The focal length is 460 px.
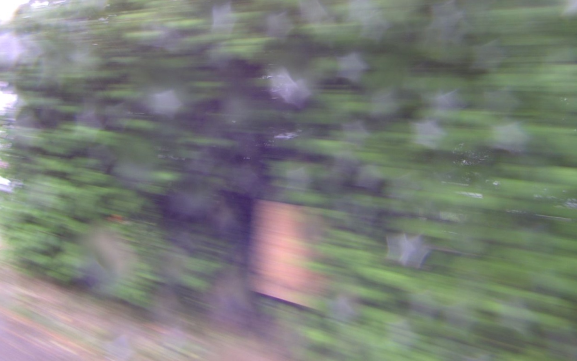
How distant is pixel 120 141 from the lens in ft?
12.3

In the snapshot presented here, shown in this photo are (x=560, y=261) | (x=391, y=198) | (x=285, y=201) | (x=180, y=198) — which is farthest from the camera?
(x=180, y=198)

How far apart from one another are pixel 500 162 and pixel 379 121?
0.73m

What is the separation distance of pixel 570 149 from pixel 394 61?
99cm

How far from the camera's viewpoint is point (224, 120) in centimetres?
380

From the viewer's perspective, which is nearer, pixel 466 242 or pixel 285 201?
pixel 466 242

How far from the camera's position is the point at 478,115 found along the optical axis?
2524 millimetres

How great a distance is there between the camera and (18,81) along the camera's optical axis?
12.5 feet

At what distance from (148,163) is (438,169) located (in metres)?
2.22

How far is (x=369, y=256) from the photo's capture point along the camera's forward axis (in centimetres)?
326

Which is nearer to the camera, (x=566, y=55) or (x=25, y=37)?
(x=566, y=55)

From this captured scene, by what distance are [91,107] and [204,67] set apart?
1.18 meters

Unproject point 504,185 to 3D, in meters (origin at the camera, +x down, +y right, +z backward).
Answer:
(0.02, 1.19, -2.65)

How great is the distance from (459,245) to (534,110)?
2.45 feet

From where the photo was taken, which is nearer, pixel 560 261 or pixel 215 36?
pixel 560 261

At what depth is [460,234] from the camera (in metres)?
2.61

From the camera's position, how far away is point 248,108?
3.66 metres

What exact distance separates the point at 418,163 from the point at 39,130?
3.41 meters

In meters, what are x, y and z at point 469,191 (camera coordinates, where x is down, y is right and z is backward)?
(0.05, 0.95, -2.52)

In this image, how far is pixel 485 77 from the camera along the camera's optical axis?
2.76 meters

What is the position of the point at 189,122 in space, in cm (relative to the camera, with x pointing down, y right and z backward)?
(-46, -81, -371)

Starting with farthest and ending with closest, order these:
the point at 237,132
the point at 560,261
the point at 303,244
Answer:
the point at 237,132 > the point at 303,244 > the point at 560,261

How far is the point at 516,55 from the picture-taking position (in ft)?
8.73
